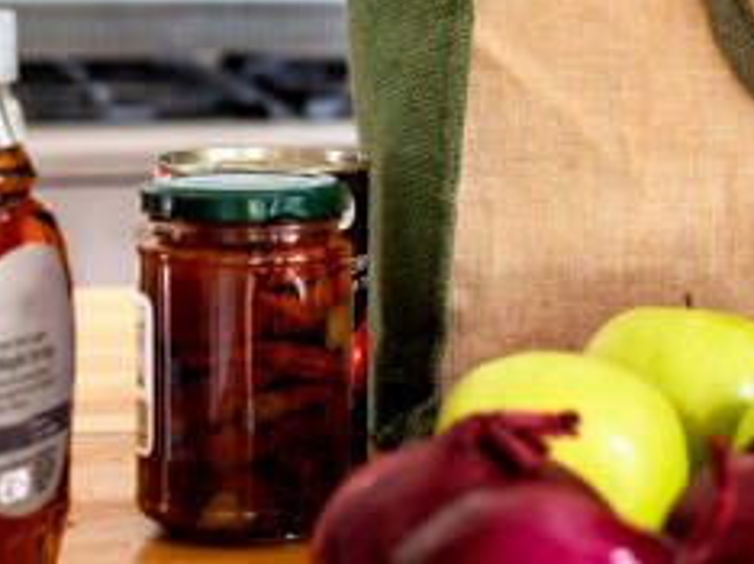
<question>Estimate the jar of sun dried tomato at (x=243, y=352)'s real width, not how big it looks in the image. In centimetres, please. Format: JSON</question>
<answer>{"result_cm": 7.3}</answer>
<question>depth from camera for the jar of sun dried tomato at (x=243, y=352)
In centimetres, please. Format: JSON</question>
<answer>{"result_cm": 110.6}</answer>
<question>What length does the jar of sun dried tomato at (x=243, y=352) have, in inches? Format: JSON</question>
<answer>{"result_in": 5.1}</answer>
